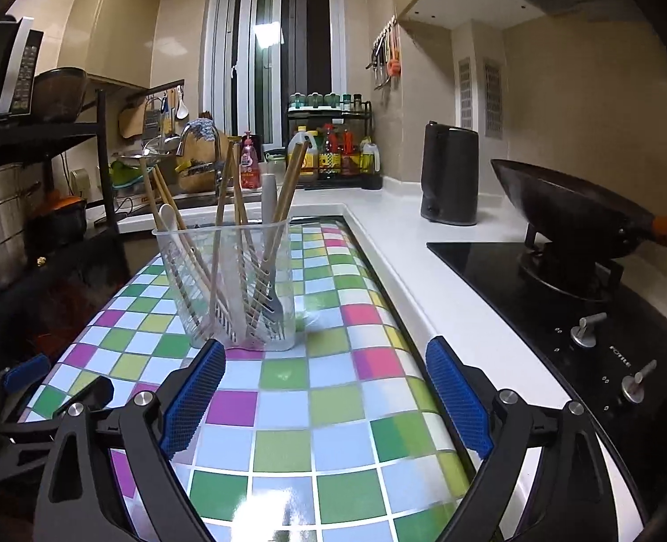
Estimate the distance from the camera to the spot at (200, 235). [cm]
25.1 cm
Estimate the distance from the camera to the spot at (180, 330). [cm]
33.3 cm
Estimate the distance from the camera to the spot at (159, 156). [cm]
103.4 cm
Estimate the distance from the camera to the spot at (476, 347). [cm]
22.7 cm
